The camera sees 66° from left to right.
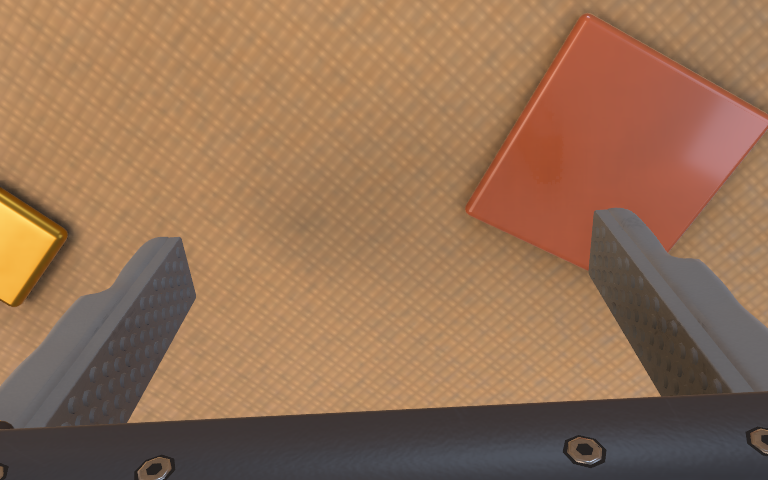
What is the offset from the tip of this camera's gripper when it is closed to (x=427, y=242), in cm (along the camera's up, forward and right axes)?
(0.3, 4.0, 1.4)

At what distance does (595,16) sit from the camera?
168mm

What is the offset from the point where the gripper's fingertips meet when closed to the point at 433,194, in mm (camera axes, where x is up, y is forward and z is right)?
(19, 32, 16)

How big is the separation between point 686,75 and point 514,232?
6.8cm

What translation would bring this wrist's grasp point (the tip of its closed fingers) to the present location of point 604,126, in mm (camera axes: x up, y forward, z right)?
(39, 16, 66)

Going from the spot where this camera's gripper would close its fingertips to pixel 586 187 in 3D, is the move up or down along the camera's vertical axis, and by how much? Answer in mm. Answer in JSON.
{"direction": "up", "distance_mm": 21}

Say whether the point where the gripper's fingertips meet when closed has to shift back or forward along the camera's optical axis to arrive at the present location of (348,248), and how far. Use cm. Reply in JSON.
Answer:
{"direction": "forward", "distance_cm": 4.2}

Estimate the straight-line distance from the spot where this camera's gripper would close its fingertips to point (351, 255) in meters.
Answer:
0.045

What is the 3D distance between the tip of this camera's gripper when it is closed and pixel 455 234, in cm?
4.6

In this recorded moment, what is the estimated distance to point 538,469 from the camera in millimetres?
66

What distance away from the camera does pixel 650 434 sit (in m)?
0.069

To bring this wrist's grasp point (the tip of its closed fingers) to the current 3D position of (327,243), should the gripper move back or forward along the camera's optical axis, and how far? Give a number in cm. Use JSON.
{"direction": "forward", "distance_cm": 4.1}

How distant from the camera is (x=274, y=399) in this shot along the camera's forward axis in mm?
237

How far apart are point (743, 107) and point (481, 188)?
3.18 inches

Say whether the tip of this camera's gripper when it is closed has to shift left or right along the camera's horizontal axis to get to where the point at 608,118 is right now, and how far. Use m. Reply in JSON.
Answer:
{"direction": "right", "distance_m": 0.067}

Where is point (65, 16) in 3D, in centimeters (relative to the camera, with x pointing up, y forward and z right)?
(6.5, 17.2, -9.3)

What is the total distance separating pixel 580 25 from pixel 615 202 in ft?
0.188

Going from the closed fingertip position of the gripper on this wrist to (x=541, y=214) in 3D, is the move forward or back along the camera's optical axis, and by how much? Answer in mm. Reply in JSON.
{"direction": "forward", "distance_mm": 30}

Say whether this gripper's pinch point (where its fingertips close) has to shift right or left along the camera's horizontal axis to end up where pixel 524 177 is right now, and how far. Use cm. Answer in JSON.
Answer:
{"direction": "right", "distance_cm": 4.4}

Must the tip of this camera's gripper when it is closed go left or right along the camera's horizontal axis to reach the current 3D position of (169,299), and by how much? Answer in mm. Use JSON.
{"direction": "left", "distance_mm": 55}
